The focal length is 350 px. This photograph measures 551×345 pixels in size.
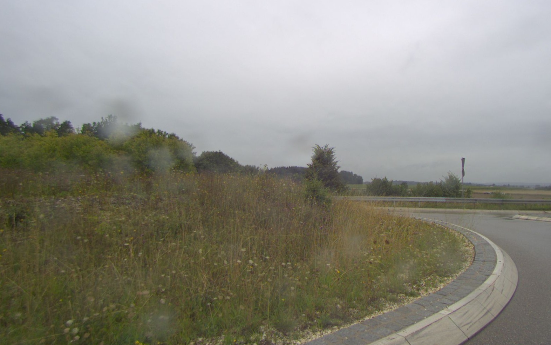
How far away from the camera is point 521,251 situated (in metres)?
7.19

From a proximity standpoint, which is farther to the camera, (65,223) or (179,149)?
(179,149)

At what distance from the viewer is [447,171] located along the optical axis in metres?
30.2

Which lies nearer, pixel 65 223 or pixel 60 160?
pixel 65 223

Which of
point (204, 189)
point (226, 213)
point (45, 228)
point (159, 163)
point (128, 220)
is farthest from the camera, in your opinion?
point (159, 163)

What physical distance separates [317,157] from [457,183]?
13.7 metres

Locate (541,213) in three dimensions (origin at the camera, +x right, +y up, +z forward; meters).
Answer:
(13.32, -1.96, 16.70)

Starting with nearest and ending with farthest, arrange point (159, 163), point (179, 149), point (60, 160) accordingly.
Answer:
point (60, 160) → point (159, 163) → point (179, 149)

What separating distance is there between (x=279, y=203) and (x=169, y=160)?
5.41m

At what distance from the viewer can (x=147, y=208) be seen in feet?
21.5

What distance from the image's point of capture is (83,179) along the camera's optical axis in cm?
749

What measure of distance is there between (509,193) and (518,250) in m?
26.3

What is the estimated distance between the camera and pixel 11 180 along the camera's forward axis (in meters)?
6.76

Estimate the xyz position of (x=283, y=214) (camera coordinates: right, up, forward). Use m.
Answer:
(0.19, -0.87, 7.44)

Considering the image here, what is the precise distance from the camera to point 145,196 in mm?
6870

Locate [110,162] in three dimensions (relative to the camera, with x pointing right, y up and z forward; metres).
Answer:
(-5.00, 0.30, 10.73)

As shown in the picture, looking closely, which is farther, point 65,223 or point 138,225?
point 138,225

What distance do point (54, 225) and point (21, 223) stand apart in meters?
0.56

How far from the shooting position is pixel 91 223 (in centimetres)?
528

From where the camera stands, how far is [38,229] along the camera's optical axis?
199 inches

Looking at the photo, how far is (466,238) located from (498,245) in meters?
1.06

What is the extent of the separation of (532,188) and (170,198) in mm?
19063

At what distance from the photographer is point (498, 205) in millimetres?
25082
